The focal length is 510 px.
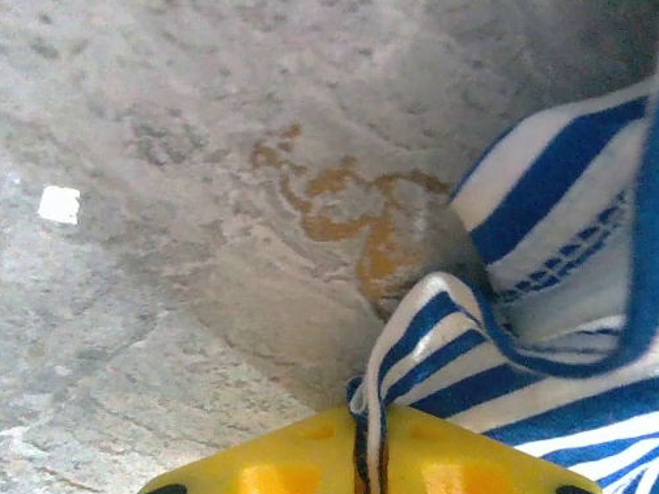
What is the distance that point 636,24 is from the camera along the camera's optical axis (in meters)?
0.063

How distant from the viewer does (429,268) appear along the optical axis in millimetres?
78

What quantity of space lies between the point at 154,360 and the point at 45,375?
0.016 m

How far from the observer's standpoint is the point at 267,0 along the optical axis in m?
0.057

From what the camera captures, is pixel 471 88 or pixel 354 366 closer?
pixel 471 88

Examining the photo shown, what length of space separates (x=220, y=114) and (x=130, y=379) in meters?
0.045

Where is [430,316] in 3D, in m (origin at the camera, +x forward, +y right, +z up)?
(0.079, 0.016, -0.011)

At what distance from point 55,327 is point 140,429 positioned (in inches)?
0.93

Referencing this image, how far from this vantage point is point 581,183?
66mm

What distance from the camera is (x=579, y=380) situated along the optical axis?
75mm

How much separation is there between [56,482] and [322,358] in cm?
5.1

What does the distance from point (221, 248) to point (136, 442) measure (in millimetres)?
41

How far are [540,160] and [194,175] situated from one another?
0.148 feet

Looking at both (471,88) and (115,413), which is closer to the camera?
(471,88)

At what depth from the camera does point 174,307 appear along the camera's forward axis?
0.076 metres

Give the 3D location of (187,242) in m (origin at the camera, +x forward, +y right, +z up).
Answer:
(0.071, -0.019, 0.001)

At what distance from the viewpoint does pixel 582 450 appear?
0.090 metres

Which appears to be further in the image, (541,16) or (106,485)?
(106,485)

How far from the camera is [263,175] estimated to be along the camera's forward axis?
67 mm

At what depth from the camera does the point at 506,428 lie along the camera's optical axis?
3.28 inches

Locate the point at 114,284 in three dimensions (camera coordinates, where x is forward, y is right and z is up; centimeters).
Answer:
(7.3, -3.0, -0.5)
